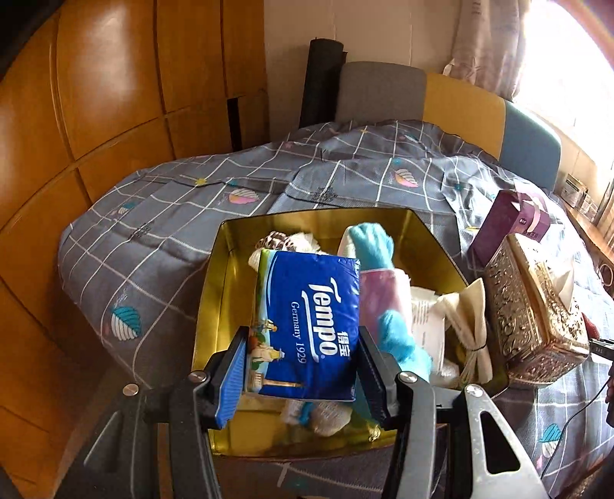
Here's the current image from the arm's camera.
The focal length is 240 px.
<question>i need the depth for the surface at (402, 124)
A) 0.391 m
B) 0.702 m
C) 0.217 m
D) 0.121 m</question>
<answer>B) 0.702 m</answer>
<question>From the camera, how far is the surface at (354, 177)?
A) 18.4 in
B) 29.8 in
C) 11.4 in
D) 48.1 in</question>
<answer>A) 18.4 in</answer>
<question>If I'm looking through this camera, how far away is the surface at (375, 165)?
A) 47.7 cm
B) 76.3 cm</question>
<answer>A) 47.7 cm</answer>
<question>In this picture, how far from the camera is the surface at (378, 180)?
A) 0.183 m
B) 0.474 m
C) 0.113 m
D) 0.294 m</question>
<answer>B) 0.474 m</answer>
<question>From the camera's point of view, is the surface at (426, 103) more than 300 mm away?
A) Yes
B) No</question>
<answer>A) Yes</answer>
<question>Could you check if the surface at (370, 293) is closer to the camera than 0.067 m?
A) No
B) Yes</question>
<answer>A) No</answer>
